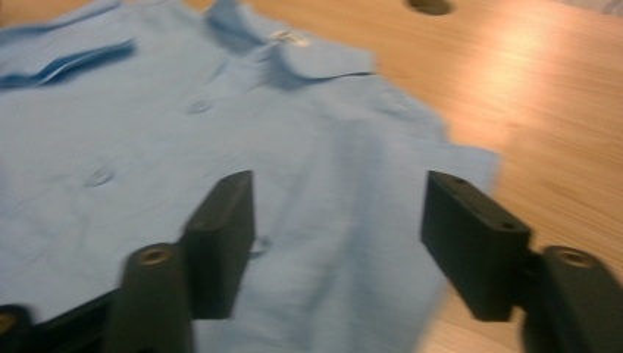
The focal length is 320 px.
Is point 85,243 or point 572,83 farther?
point 572,83

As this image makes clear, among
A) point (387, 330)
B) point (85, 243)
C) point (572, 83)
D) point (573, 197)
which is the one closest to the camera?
point (387, 330)

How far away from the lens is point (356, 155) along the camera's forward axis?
0.658 feet

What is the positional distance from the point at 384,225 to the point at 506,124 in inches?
5.05

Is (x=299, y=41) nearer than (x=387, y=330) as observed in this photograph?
No

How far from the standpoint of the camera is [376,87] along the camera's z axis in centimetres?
24.2

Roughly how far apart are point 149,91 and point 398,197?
0.189m

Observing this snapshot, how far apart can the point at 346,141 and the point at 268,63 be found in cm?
10.0

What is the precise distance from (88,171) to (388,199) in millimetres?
175

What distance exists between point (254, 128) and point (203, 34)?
0.419ft

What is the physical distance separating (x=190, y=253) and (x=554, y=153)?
0.233 m

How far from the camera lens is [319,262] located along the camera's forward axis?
15.8 cm

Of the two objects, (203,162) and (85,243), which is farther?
(203,162)

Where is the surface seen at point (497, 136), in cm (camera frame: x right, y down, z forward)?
(12.6, -2.7, 21.5)

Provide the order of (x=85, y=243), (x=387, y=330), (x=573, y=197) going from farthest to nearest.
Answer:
(x=573, y=197), (x=85, y=243), (x=387, y=330)

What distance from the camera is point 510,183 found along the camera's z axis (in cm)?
19.1

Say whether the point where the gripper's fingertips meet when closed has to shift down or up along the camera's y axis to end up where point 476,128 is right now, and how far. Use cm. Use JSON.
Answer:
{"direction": "up", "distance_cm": 3.9}

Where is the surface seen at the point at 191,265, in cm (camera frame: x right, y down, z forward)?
(-2.6, 1.9, 6.9)

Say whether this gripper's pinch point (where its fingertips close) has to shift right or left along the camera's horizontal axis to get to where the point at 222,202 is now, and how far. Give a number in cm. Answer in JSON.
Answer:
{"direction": "left", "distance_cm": 3.1}

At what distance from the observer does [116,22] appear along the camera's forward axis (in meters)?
0.286

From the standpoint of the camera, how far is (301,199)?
0.591 feet

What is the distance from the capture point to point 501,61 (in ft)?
0.885

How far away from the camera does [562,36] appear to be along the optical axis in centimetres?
29.8

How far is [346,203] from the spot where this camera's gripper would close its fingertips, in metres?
0.068

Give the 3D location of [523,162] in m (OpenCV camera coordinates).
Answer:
(0.135, -0.009, 0.202)

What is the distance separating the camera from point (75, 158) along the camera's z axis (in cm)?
19.2

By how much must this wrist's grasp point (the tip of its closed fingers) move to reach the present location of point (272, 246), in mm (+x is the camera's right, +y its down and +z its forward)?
(-28, 29, 50)
